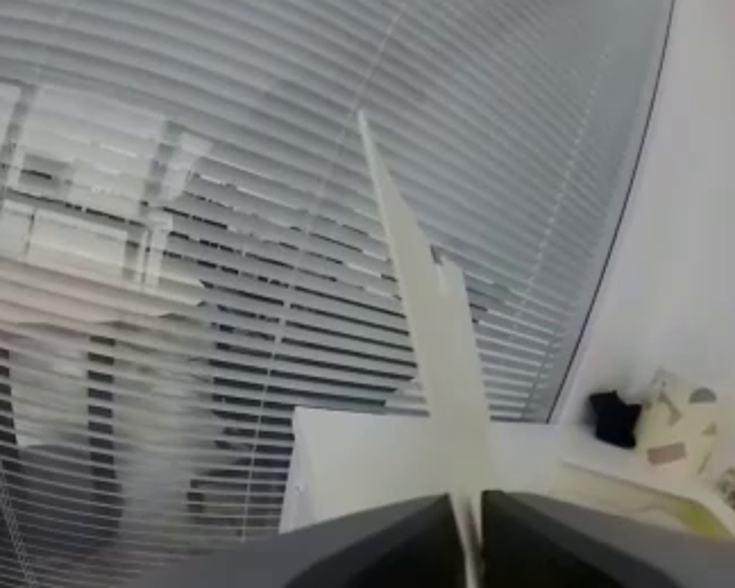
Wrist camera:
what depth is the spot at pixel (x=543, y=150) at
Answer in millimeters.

around 513 mm

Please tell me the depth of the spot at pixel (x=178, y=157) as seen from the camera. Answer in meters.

around 0.384 m

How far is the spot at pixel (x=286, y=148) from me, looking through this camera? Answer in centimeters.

around 41.8 cm

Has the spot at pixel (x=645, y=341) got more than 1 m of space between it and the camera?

no

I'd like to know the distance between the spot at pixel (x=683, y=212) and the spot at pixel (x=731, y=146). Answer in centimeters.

around 24.9 cm

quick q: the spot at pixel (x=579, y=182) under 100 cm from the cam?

yes

